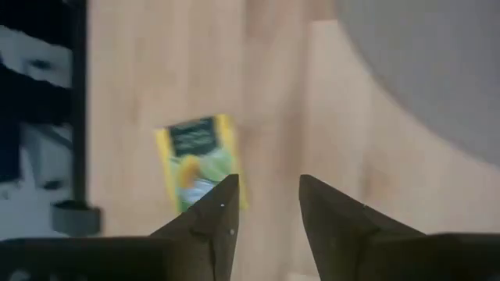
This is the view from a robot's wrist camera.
**Question:** What's the distance to the packet at [198, 159] from the camera position?
**Answer:** 21.0cm

**Question:** Need the left-right offset of the packet at [198, 159] wrt the fingertips.
**Answer:** left by 5.1cm

